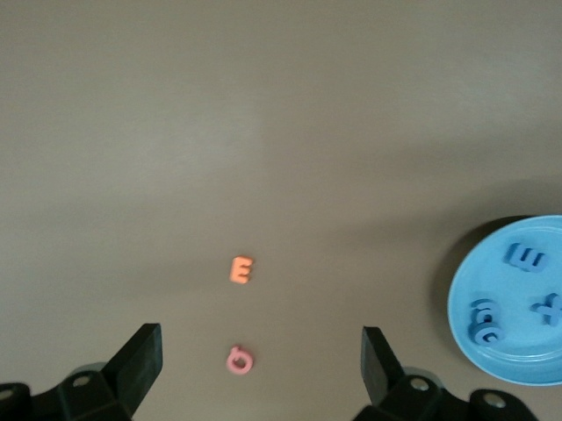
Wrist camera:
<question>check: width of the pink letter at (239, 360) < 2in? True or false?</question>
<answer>true</answer>
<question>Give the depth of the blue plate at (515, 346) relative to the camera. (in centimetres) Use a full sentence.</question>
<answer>Relative to the camera, the blue plate at (515, 346) sits at a depth of 39.9cm.</answer>
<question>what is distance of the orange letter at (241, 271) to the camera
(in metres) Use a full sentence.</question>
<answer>Along the camera's viewing axis, the orange letter at (241, 271) is 0.413m out.</answer>
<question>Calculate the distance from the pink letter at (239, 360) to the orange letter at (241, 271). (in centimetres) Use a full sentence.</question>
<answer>The straight-line distance between the pink letter at (239, 360) and the orange letter at (241, 271) is 12.6cm.</answer>
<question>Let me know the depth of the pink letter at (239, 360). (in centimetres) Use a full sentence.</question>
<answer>The z-distance from the camera to the pink letter at (239, 360) is 44.3cm.</answer>
